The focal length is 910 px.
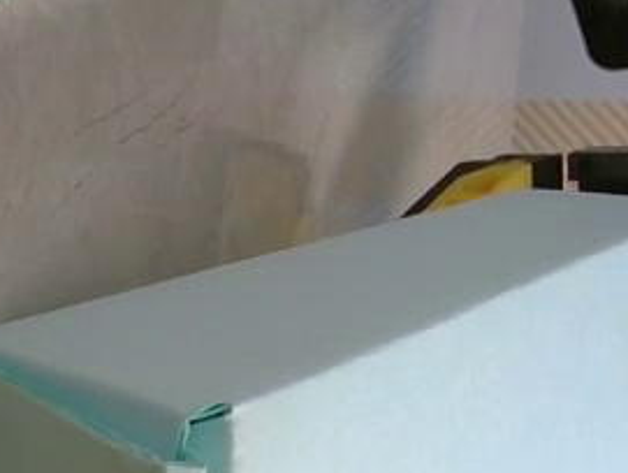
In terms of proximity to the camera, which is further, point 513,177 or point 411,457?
point 513,177

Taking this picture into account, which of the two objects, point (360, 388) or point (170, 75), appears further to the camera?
point (170, 75)

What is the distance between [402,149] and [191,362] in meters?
0.247

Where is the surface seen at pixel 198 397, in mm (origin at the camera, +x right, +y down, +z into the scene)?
(-11, 15, 84)

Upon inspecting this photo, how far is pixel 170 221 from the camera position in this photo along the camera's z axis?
15.6cm

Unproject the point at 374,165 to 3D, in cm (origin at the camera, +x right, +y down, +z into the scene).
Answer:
(1.7, -2.1, 29.3)

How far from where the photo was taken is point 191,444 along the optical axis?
7.9 centimetres

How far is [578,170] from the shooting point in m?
0.296

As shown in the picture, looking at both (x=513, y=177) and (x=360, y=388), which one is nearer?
(x=360, y=388)

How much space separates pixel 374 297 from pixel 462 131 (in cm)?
34.6

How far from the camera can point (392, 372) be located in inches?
4.01

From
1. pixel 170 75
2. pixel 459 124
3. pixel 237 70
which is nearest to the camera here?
pixel 170 75

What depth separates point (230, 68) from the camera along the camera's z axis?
0.581ft

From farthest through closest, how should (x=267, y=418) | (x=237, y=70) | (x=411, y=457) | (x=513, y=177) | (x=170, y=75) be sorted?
1. (x=513, y=177)
2. (x=237, y=70)
3. (x=170, y=75)
4. (x=411, y=457)
5. (x=267, y=418)

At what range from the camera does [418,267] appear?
13.1cm

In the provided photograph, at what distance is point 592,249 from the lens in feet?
0.479

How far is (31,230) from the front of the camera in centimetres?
11.6

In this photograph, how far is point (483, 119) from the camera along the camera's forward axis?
0.519 meters

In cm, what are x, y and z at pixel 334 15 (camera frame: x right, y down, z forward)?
(0.4, -5.5, 23.8)

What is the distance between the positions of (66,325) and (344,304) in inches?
1.34

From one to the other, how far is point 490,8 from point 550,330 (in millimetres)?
389

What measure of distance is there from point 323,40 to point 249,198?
5.8cm

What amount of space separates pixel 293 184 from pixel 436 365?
115 millimetres
